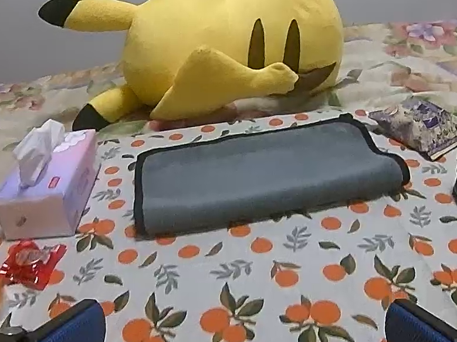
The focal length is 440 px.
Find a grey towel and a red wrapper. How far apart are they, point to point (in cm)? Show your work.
Grey towel: pixel (249, 175), depth ≈ 50.5 cm
Red wrapper: pixel (30, 263), depth ≈ 39.8 cm
Offset in the image plane ≈ 23.7 cm
Depth offset = 50.5 - 39.8 = 10.7 cm
Total distance = √(offset in the image plane² + depth offset²) = √(23.7² + 10.7²) = 26.0 cm
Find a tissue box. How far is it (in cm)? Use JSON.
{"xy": [43, 210], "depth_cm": 43.2}
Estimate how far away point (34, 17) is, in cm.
154.0
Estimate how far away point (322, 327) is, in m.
0.34
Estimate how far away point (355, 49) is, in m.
0.96
